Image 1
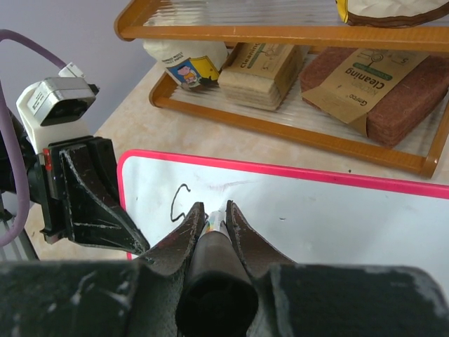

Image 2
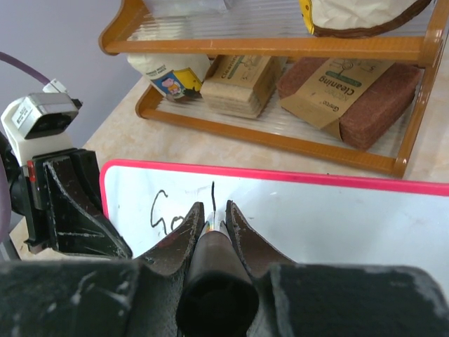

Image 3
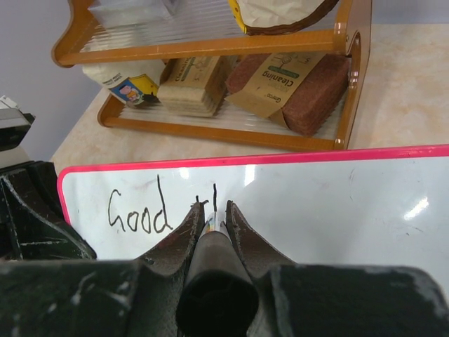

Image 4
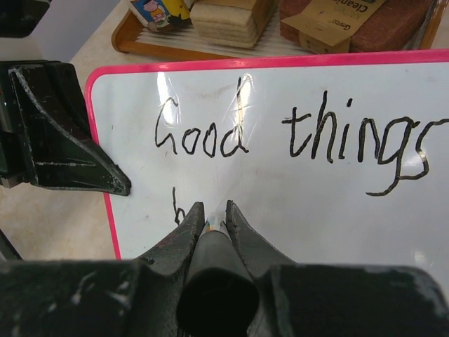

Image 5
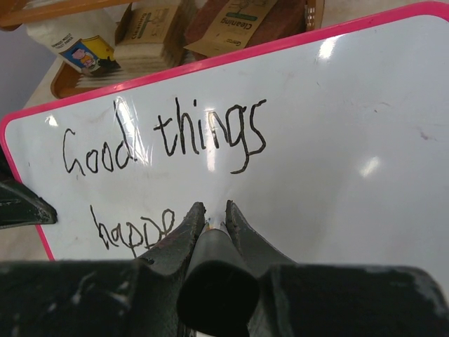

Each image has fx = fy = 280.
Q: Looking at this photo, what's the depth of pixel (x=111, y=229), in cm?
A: Looks like 24.4 cm.
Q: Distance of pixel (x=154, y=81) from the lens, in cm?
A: It's 19.0 cm away.
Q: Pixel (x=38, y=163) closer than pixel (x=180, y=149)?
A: Nope
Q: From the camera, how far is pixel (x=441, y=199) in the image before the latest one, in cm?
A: 14.6 cm or so.
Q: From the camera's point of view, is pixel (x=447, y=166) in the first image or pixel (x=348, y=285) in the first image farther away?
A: Pixel (x=447, y=166) in the first image is deeper.
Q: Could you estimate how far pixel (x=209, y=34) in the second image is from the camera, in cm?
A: Approximately 37.9 cm.
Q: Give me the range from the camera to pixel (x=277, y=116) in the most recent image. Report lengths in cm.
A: Approximately 17.2 cm.
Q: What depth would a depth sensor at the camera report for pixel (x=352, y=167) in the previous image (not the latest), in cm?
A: Its depth is about 16.0 cm.
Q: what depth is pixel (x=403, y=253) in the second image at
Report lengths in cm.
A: About 14.7 cm from the camera.
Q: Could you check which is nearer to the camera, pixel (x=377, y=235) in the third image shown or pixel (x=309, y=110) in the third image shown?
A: Pixel (x=377, y=235) in the third image shown is closer to the camera.
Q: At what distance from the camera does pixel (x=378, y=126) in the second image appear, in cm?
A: Close to 31.6 cm.
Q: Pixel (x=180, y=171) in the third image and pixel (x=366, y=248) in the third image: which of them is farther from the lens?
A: Pixel (x=180, y=171) in the third image is farther.
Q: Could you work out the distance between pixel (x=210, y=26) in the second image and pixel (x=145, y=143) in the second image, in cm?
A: Around 26.9 cm, point to point.
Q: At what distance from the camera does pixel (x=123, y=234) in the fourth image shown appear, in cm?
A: Somewhere near 25.8 cm.
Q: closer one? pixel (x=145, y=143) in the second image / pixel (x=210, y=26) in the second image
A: Pixel (x=210, y=26) in the second image, it seems.
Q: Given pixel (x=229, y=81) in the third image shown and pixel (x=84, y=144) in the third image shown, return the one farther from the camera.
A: Pixel (x=84, y=144) in the third image shown sits farther back.
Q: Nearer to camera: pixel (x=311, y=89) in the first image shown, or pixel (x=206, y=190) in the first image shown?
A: Pixel (x=206, y=190) in the first image shown is closest.
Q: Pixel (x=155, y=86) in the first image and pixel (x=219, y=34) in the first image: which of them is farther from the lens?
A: Pixel (x=155, y=86) in the first image is further away.
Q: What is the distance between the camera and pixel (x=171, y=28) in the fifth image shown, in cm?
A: It's about 42.8 cm away.
